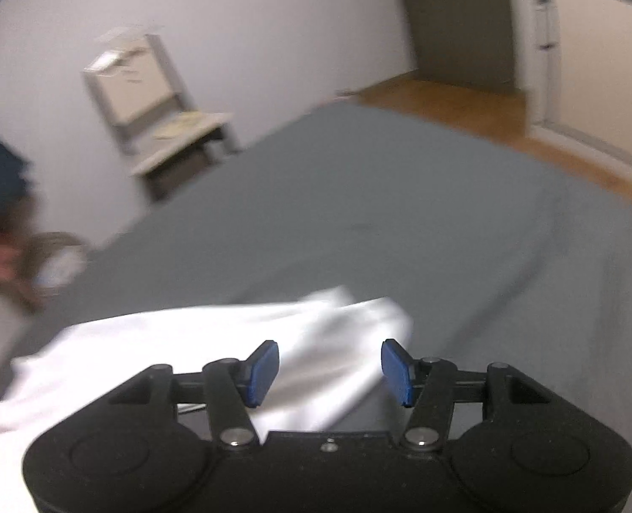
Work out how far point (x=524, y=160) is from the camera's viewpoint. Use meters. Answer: 0.324
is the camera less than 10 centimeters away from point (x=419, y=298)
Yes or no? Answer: no
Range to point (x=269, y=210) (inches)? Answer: 15.2
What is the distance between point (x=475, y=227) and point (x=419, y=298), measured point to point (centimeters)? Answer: 9.8
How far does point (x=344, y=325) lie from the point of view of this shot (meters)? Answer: 0.240
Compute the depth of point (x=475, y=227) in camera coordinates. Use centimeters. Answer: 27.0
